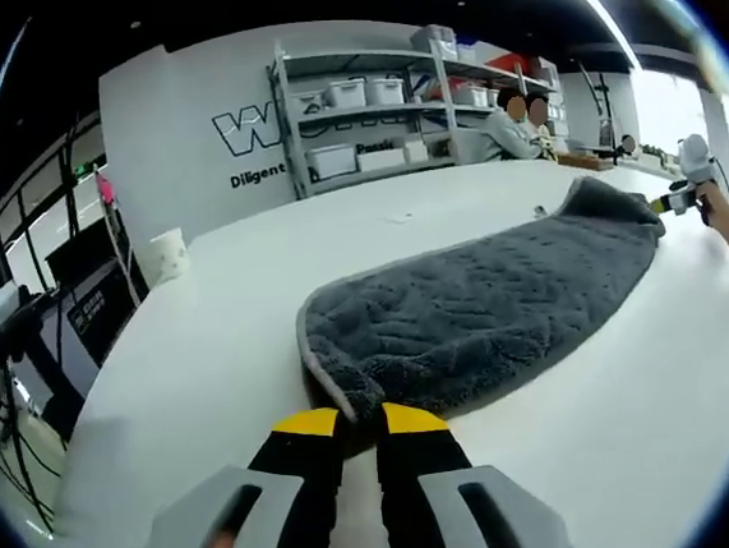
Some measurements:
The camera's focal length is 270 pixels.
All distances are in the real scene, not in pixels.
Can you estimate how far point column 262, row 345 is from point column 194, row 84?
2.7 meters

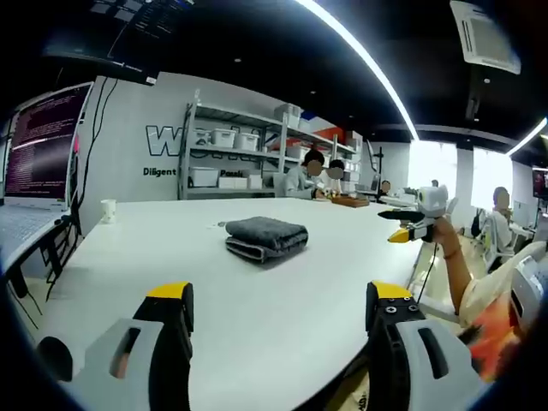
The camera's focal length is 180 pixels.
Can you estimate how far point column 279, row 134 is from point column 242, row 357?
3.6 meters

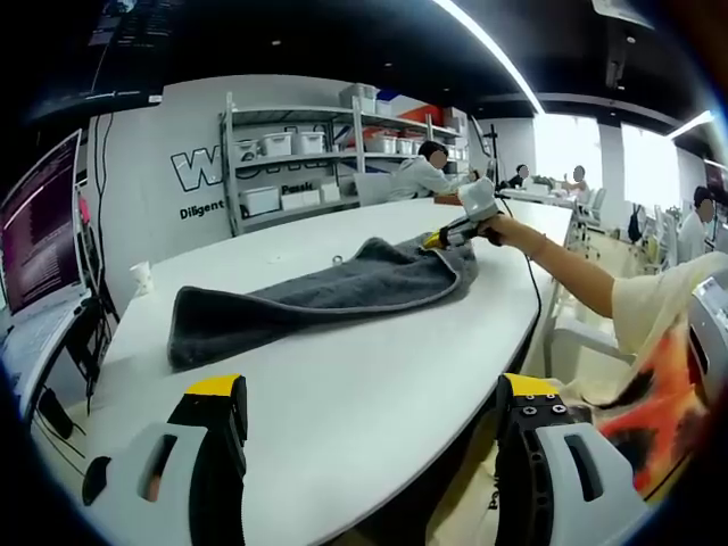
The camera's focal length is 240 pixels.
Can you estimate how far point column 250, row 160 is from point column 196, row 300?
2.0 meters

